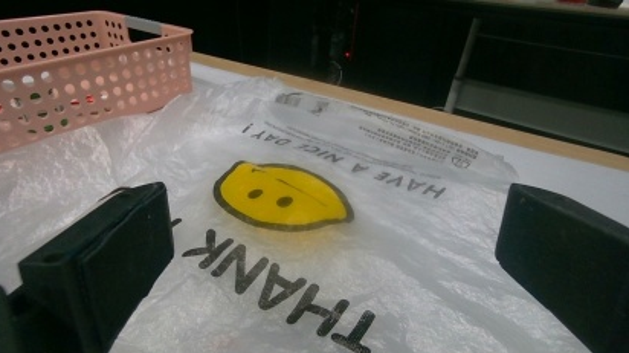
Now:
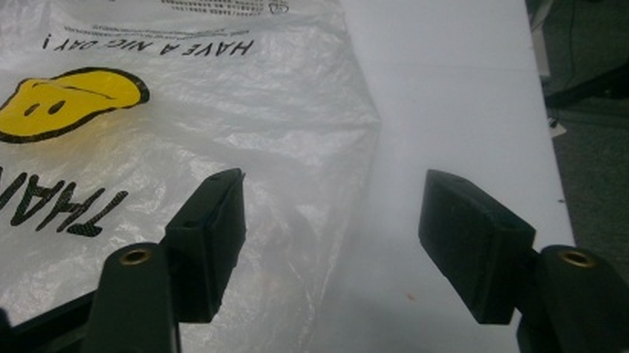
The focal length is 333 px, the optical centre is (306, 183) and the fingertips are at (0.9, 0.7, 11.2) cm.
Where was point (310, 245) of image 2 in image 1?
out of view
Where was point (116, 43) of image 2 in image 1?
[311, 149]
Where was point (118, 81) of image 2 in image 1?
[322, 188]
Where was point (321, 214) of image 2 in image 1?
out of view
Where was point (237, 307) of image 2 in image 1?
out of view
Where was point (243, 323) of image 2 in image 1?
out of view
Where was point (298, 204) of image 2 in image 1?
out of view
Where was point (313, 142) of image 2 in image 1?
[538, 316]
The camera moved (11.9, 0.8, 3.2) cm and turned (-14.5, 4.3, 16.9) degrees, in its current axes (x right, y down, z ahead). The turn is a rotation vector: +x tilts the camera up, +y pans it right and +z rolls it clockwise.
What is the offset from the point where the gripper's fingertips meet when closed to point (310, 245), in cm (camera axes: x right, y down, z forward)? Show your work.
Same point in image 1: out of view, so can't triangulate
Depth by eye ~ 13.6 cm
Right of the camera = (x - centre x) * depth / focal length = (310 - 306) * 13.6 / 333 = 0.2 cm
Down from the camera = (y - centre y) * depth / focal length = (245 - 183) * 13.6 / 333 = 2.5 cm
From the fingertips = (right, down, depth) - fingertips = (0.2, 2.5, 13.6) - (0.9, 0.7, 11.2) = (-0.7, 1.8, 2.4) cm
Between the fingers? no
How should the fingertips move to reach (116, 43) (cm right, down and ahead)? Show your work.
Same point in image 1: (311, 149)
Lens distortion: small
With the camera's turn undone = (311, 149) rotated by (14.5, -4.3, -16.9) degrees = (262, 64)
Disparity in x = 262 - 116 = 146 px
Pixels from centre = 262 - 306 = -44 px
Depth = (focal length * move right - pixels from centre * move ahead) / disparity = (333 * 11.9 - (-44) * 3.2) / 146 = (3962.7 - (-140.8)) / 146 = 4103.5 / 146 = 28.1 cm
Right of the camera ~ -16.2 cm
Down from the camera ~ -11.9 cm
From the fingertips = (right, down, depth) - fingertips = (-16.2, -11.9, 28.1) - (0.9, 0.7, 11.2) = (-17.1, -12.6, 16.9) cm
Between the fingers? no
